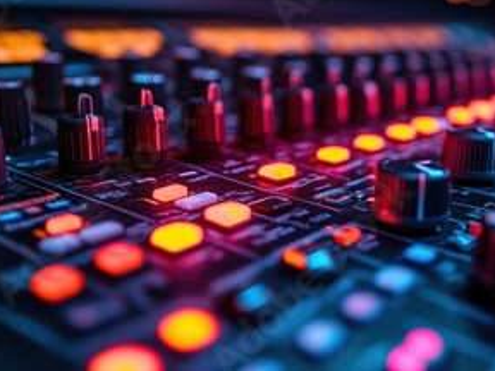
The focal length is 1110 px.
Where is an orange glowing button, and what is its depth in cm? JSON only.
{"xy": [188, 330], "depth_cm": 18.4}
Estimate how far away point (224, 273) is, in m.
0.203
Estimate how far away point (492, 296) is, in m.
0.194
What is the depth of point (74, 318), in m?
0.183
